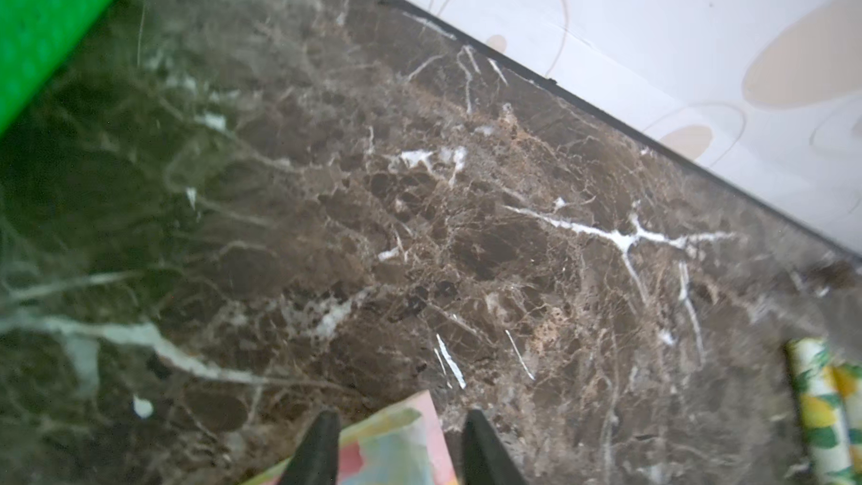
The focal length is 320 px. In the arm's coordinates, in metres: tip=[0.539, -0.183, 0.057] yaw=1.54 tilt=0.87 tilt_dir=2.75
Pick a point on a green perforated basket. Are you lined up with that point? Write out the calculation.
Green perforated basket: pixel (22, 10)
Going straight down, the gripper lands at: (356, 416)
Error right in the image ≈ -0.111 m
Error up in the image ≈ 0.106 m
Image right, in the arm's axes = (cos(yaw), sin(yaw)) = (cos(1.54), sin(1.54)) = (0.031, 1.000)
Image up, in the arm's axes = (-sin(yaw), cos(yaw)) = (-1.000, 0.031)
Move = error right × image right + error up × image up = -0.111 × (0.031, 1.000) + 0.106 × (-1.000, 0.031) = (-0.109, -0.108) m
Goal = tip + move = (0.539, -0.183) + (-0.109, -0.108) = (0.430, -0.291) m
Length of the move = √((-0.109)² + (-0.108)²) = 0.153 m
Lined up (within 0.02 m)? 0.153 ≥ 0.02, so no
